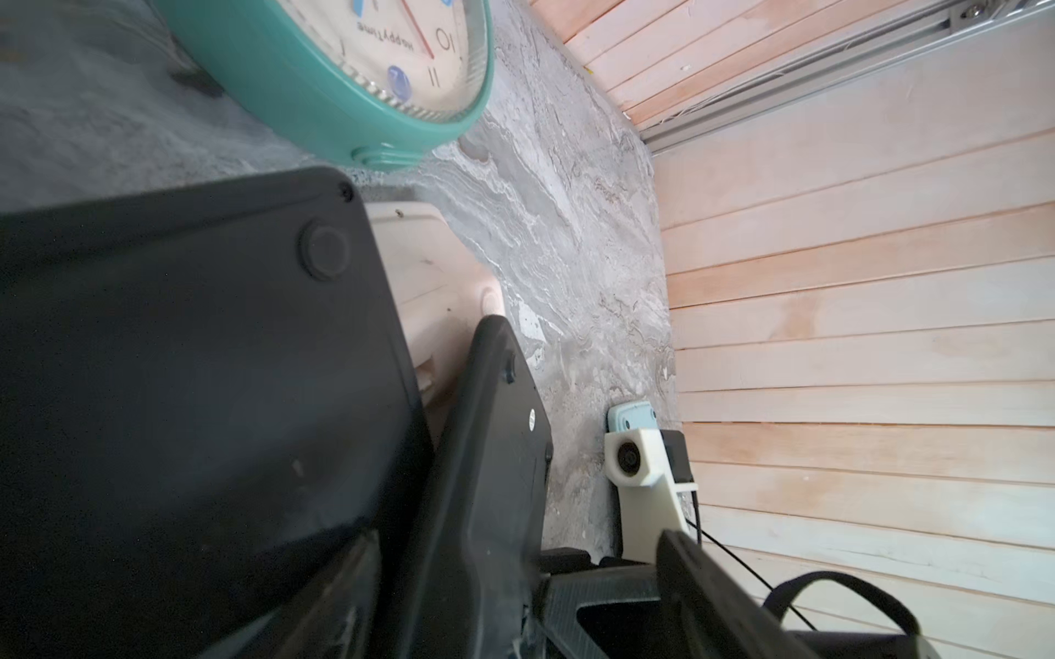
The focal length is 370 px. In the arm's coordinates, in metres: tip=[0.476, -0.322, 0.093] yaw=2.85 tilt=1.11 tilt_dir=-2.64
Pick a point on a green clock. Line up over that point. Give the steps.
Green clock: at (364, 78)
Where the gripper would land: (455, 532)
Error right in the image ≈ -0.038 m
Error up in the image ≈ 0.122 m
Image right, in the arm's axes = (cos(yaw), sin(yaw)) = (cos(2.85), sin(2.85)) = (-0.958, 0.287)
Image up, in the arm's axes = (-sin(yaw), cos(yaw)) = (-0.287, -0.958)
Move = error right × image right + error up × image up = -0.038 × (-0.958, 0.287) + 0.122 × (-0.287, -0.958) = (0.001, -0.128) m
Target = tip + move = (0.476, -0.322) + (0.001, -0.128) = (0.477, -0.450) m
Length of the move = √(0.001² + (-0.128)²) = 0.128 m
Lined up to begin with (within 0.02 m)? 0.128 ≥ 0.02, so no
